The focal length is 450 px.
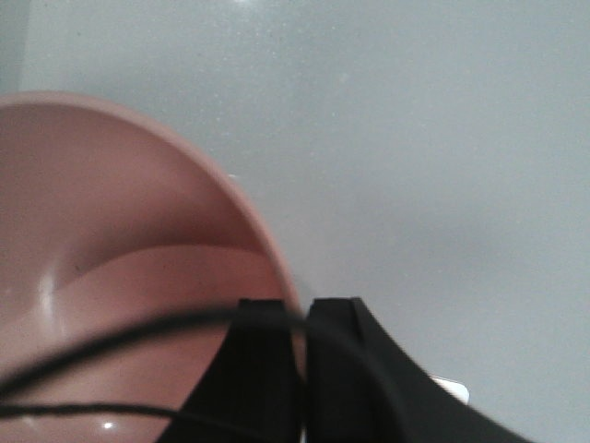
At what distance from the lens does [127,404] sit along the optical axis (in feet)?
0.528

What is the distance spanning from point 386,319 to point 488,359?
40 mm

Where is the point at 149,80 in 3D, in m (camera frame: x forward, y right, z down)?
(0.197, -0.061, -0.056)

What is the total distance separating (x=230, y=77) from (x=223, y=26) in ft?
0.073

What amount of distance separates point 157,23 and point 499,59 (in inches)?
5.62

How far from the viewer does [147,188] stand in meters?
0.157

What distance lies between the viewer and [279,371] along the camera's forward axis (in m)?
0.083

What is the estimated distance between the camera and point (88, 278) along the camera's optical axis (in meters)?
0.170

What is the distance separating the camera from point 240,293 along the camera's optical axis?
0.548ft

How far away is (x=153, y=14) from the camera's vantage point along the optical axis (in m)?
0.198

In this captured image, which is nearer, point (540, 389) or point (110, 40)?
point (540, 389)

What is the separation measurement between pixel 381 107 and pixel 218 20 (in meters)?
0.079

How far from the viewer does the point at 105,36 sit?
0.649 feet

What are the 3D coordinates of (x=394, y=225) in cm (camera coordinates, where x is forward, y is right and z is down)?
(18.2, 4.1, 0.6)

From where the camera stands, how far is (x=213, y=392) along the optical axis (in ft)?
0.256

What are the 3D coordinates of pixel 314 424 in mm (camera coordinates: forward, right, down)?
(76, 4, 35)

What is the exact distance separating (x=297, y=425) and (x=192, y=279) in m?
0.101

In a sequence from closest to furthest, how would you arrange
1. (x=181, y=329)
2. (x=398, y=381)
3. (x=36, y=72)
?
(x=398, y=381), (x=181, y=329), (x=36, y=72)

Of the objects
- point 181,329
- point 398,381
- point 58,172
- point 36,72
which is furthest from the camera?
point 36,72

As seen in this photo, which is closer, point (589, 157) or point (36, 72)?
point (589, 157)

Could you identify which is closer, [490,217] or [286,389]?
[286,389]

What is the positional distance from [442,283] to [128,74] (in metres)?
0.157

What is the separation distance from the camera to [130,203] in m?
0.159
